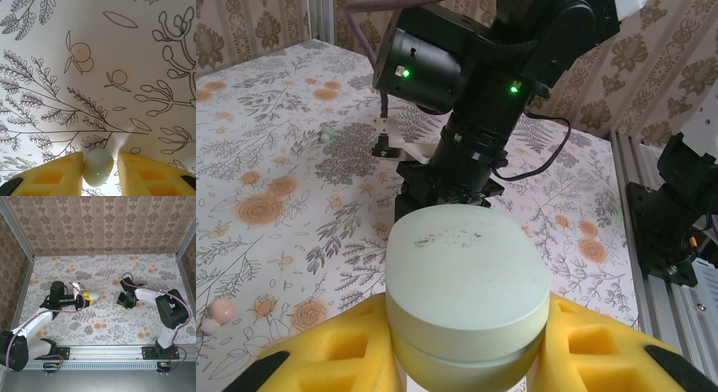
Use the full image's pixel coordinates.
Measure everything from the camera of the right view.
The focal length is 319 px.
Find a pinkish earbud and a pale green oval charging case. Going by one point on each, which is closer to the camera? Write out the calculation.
Pinkish earbud: at (222, 309), depth ≈ 25.0 cm
Pale green oval charging case: at (467, 289), depth ≈ 6.6 cm
Depths: 6.6 < 25.0
Answer: pale green oval charging case
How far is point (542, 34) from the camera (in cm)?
20.8
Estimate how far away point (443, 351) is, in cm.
6.2
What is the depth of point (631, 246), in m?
0.44
